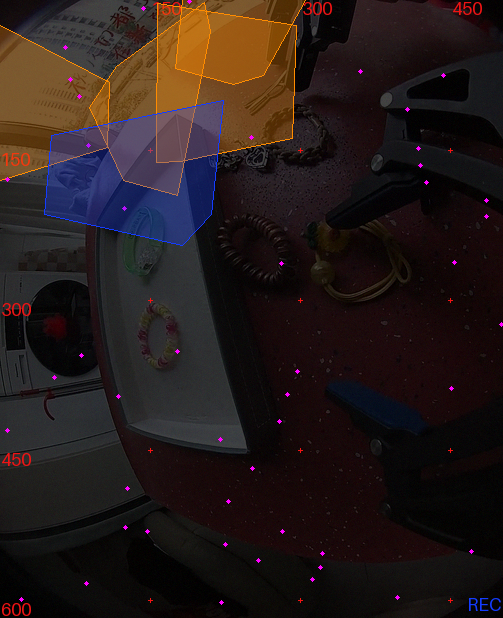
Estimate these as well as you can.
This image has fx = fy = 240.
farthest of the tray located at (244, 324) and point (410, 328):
The tray located at (244, 324)
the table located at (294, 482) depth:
14.5 centimeters
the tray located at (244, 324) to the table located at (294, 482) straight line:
12.8 centimeters
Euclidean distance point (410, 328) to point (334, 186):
9.1 centimeters
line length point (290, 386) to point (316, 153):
14.9 centimeters
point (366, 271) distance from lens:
11.8 centimeters
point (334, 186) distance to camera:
12.5 centimeters
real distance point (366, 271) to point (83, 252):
148.7 centimeters
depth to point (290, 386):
14.6 centimeters
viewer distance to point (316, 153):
12.5 centimeters
